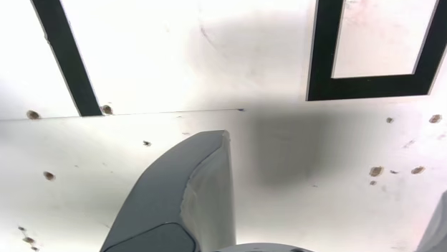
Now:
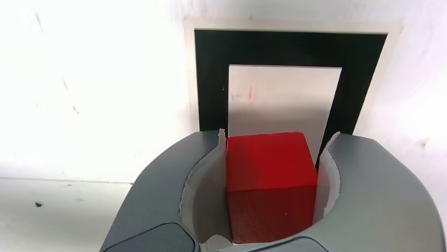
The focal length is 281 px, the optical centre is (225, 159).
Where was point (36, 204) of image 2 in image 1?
[145, 142]
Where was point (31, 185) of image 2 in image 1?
[144, 121]
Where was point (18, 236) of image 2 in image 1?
[118, 184]
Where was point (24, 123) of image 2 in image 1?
[154, 49]
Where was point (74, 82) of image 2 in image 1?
[208, 0]
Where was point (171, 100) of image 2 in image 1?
[292, 12]
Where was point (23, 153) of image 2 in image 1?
[145, 84]
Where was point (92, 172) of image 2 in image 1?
[205, 100]
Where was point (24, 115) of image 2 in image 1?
[156, 41]
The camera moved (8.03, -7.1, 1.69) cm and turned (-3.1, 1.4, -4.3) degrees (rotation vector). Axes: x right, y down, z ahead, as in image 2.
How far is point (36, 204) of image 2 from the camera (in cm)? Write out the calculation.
Same point in image 1: (145, 142)
Lens distortion: small
Without the rotation = (145, 142) rotated by (3.1, -1.4, 4.3) degrees = (139, 120)
Parallax in x = 139 - 36 = 103 px
Pixels from centre = 139 - 225 = -86 px
Depth = (focal length · move right - pixels from centre · move ahead) / parallax = (281 · 8.03 - (-86) · 1.69) / 103 = (2256.43 - (-145.34)) / 103 = 2401.77 / 103 = 23.3 cm
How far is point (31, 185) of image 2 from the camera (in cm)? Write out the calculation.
Same point in image 1: (144, 121)
Lens distortion: small
Without the rotation = (144, 121) rotated by (3.1, -1.4, 4.3) degrees = (139, 99)
Parallax in x = 139 - 31 = 108 px
Pixels from centre = 139 - 225 = -86 px
Depth = (focal length · move right - pixels from centre · move ahead) / parallax = (281 · 8.03 - (-86) · 1.69) / 108 = (2256.43 - (-145.34)) / 108 = 2401.77 / 108 = 22.2 cm
